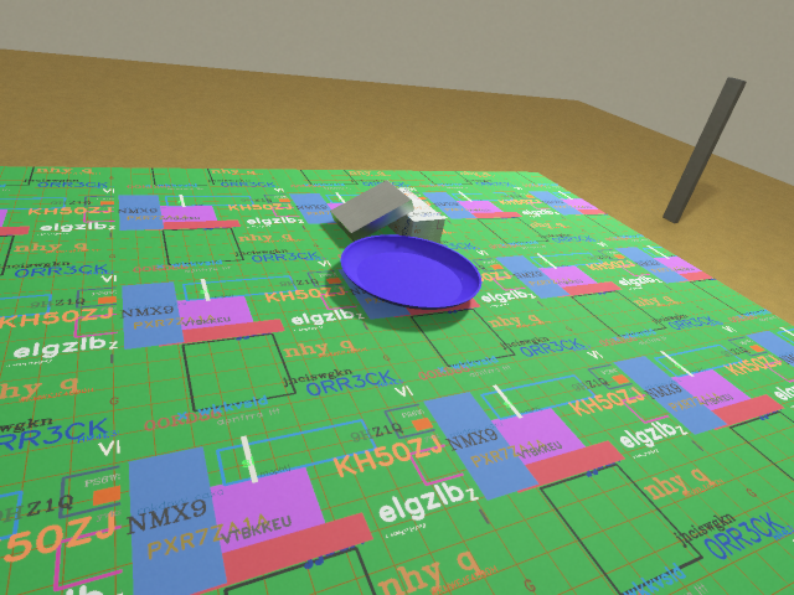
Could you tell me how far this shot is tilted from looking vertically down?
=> 58 degrees
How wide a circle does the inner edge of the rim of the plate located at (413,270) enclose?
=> 5.0 in
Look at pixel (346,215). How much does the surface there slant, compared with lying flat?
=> 28 degrees
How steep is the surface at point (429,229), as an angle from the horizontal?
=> 90 degrees
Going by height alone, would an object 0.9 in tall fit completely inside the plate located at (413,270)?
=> no
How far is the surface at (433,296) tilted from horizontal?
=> 0 degrees
